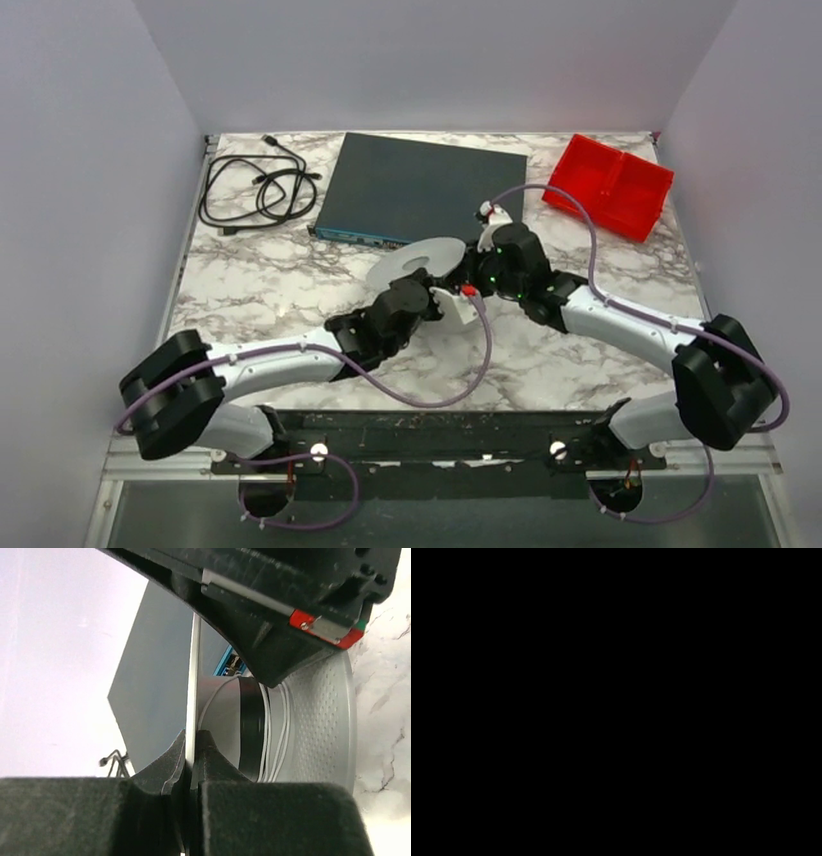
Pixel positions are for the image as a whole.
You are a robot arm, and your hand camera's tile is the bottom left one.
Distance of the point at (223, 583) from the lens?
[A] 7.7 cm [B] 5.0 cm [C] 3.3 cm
A
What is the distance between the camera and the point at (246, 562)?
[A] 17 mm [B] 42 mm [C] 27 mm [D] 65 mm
D
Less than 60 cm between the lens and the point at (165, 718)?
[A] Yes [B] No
A
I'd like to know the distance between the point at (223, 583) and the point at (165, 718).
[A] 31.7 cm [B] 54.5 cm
A
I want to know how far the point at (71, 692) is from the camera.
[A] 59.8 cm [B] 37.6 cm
A
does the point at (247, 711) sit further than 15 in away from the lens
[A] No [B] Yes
A
